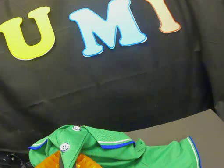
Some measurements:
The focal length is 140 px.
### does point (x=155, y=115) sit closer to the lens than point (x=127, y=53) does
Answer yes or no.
no

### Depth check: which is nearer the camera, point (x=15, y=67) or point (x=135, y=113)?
point (x=15, y=67)

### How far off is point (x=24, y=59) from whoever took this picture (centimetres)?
68.1cm

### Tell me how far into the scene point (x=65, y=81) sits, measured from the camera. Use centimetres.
76.5cm

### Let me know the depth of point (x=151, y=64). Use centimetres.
79.2cm

